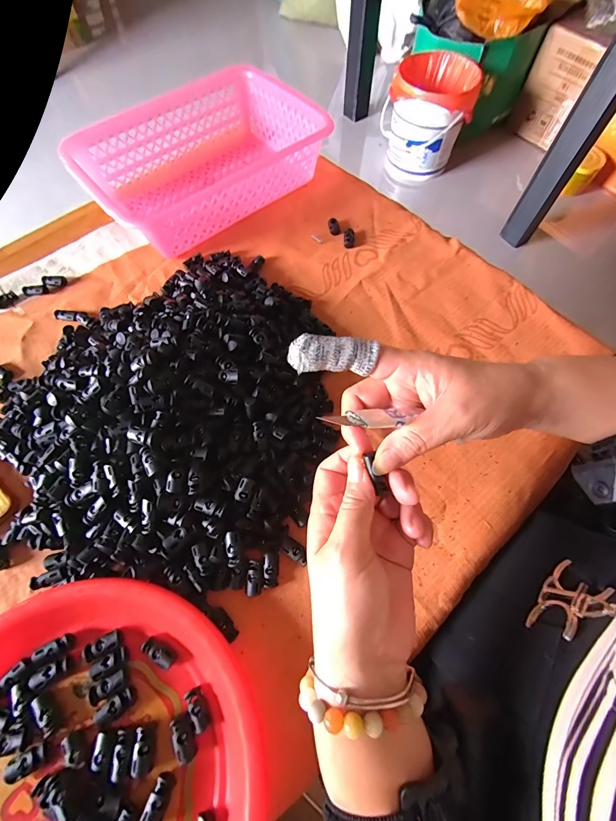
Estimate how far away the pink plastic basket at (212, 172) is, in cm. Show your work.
Edge pixels: (101, 208), (315, 102)
True size ≈ 32.7 cm
Apparent size = √((315 - 101)² + (208 - 102)²) = 239 px
Focal length ≈ 340 px
Depth = focal length × true size / apparent size = 340 × 32.7 / 239 = 46.5 cm
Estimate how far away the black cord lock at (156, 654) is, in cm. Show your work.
Edge pixels: (145, 641), (173, 664)
True size ≈ 2.9 cm
Apparent size = √((173 - 145)² + (664 - 641)²) = 36 px
Depth = focal length × true size / apparent size = 340 × 2.9 / 36 = 27.4 cm
